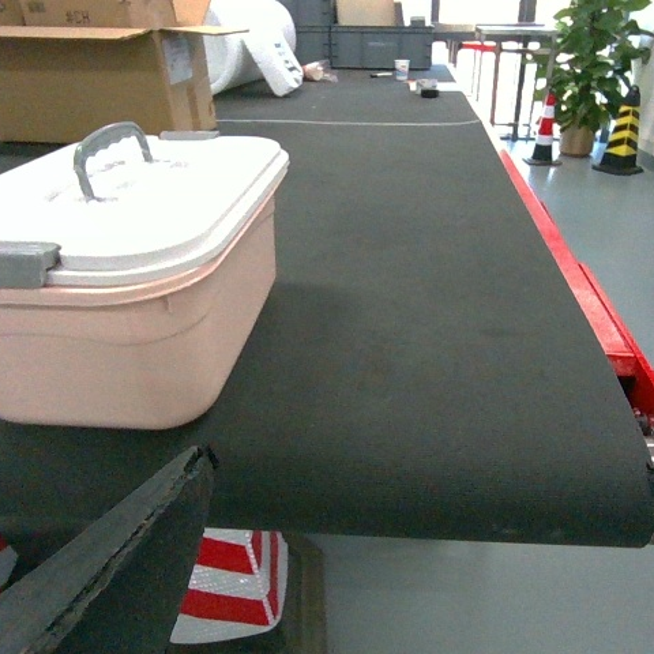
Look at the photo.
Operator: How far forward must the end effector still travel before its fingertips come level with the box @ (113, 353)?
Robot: 236 millimetres
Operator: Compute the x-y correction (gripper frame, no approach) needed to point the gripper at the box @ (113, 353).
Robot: 195 millimetres to the left, then 124 millimetres down
